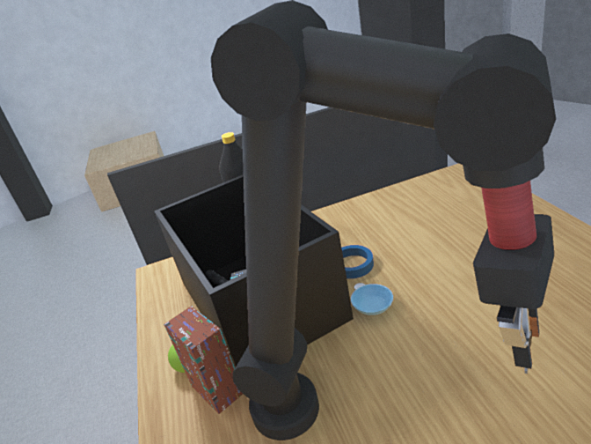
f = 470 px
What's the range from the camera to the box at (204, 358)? Approx. 77.8 cm.
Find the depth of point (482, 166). Approx. 41.0 cm.
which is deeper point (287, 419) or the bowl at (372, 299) The bowl at (372, 299).
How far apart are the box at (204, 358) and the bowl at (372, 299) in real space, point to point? Approx. 39.9 cm.
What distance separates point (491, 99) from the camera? Approx. 37.7 cm.
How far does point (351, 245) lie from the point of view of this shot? Approx. 115.9 cm.
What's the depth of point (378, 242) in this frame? Approx. 118.9 cm.
